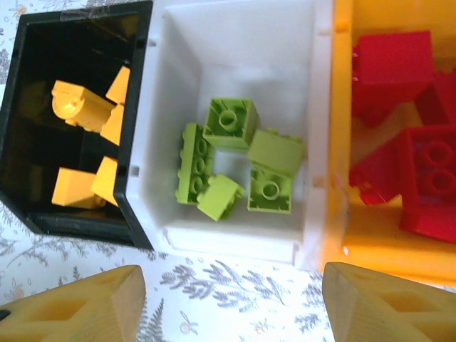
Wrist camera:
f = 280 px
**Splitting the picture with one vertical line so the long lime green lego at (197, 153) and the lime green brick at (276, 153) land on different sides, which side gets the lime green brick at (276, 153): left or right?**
right

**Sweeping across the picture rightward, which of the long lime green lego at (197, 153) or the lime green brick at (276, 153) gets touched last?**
the lime green brick

